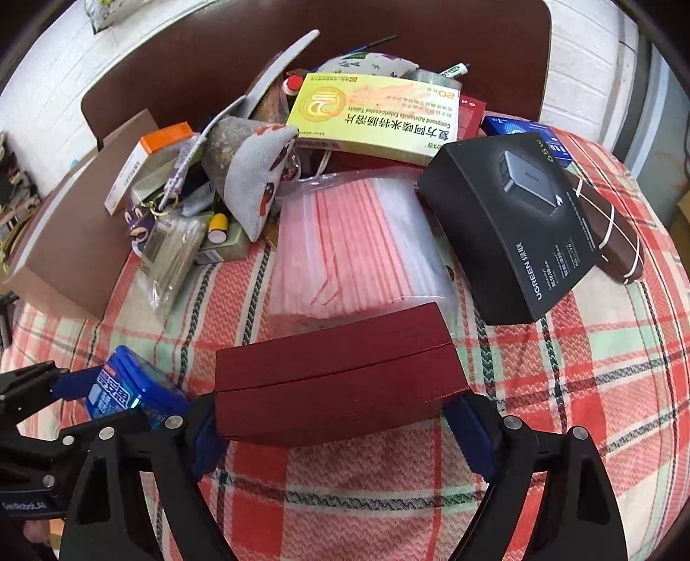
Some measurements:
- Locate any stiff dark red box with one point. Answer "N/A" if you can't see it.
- [337, 376]
